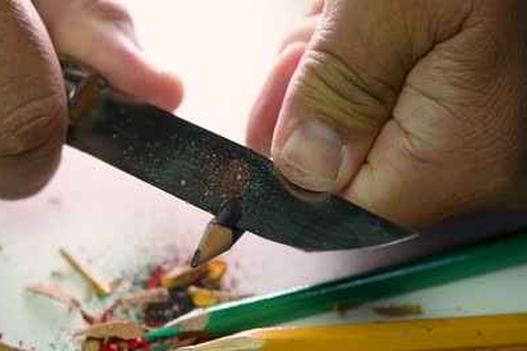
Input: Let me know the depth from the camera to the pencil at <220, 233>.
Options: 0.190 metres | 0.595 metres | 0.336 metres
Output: 0.336 metres
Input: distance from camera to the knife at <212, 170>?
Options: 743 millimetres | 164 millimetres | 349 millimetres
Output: 349 millimetres
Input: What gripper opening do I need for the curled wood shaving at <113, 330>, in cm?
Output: 0.4 centimetres
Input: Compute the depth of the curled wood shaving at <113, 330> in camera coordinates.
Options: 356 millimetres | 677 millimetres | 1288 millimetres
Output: 356 millimetres
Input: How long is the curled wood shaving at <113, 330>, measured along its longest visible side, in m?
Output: 0.019 metres
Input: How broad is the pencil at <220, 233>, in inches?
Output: 0.3 inches
